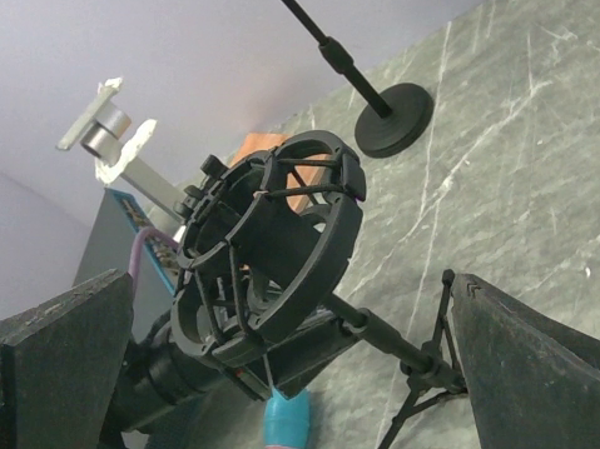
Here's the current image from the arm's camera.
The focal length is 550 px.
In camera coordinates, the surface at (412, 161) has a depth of 64 cm.
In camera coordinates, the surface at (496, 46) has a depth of 64 cm.
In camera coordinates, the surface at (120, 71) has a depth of 83 cm.
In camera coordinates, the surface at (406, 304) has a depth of 54 cm.
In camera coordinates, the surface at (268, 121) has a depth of 89 cm.
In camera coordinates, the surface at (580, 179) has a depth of 48 cm.
